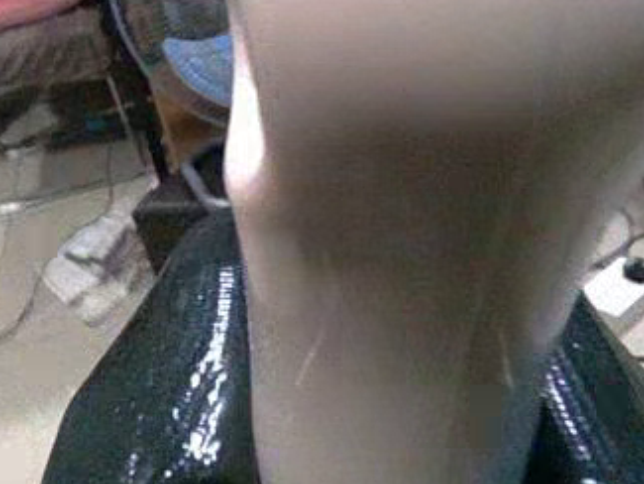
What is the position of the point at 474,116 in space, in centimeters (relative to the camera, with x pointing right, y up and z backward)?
(0.9, 0.7, -4.8)

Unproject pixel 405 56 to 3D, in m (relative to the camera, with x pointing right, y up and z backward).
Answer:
(0.005, 0.011, -0.046)

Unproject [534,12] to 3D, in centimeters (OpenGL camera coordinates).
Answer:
(1.2, 1.3, -4.5)

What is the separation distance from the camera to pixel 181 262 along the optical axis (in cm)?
7.3

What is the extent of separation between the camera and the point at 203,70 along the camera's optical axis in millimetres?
948

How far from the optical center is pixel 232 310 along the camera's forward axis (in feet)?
0.211

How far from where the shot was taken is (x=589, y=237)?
5.9 centimetres

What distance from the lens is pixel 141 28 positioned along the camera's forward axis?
3.031 ft

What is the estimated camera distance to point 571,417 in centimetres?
6.3

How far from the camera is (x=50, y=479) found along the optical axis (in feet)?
0.204

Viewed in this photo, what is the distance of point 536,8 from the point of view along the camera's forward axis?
0.148 ft

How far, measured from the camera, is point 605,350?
0.068 metres
